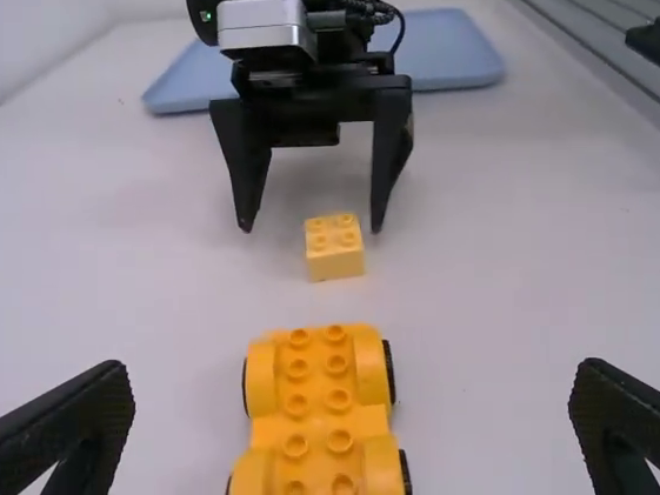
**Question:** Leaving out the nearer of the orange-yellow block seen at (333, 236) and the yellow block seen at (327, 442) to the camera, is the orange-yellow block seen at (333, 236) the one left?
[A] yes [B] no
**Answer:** [A]

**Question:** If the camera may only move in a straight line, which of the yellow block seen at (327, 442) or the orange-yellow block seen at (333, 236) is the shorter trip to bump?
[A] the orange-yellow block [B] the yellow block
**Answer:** [B]

